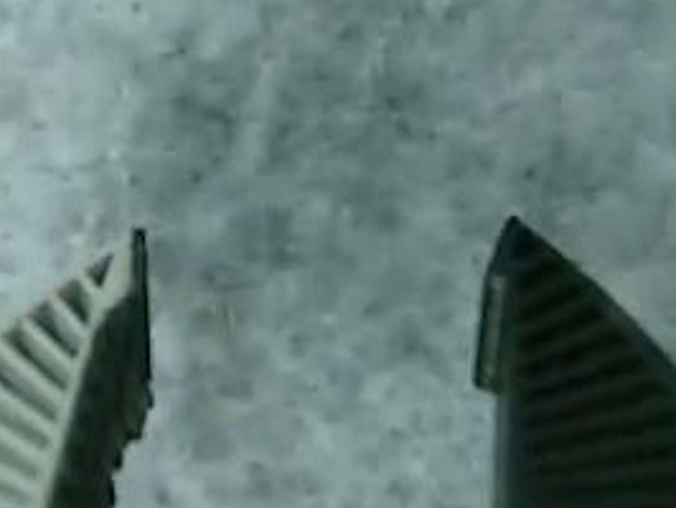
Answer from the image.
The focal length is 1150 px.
**Need depth of the spot at column 62, row 402 from the camera. I need it in inches. Answer in JSON.**
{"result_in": 3.9}

**Please verify whether the lens is less than 2in from the spot at column 41, row 359. Answer in JSON.**
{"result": false}

**Camera distance of the spot at column 578, row 407 (inches)? Answer in JSON.**
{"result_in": 4.1}

